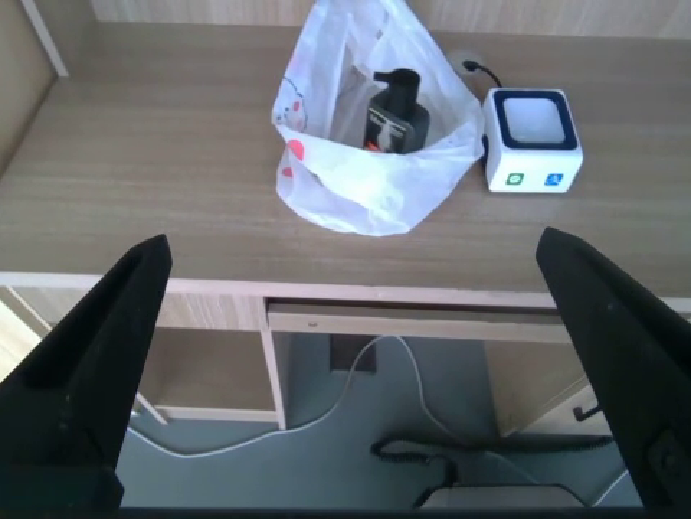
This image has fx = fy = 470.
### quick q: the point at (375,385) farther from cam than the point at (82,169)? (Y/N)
Y

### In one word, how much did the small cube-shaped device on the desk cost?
Unknown

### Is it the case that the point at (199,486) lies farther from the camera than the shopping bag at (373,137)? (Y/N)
Y

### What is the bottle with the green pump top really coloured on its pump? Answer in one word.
Black

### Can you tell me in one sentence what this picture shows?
Between two dark gripper fingers, a wooden desk holds an open white plastic bag with a dark pump bottle in it and a small white device with a dark-framed top, with cables on the floor below.

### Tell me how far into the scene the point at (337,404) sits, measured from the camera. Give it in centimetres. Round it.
~112 centimetres

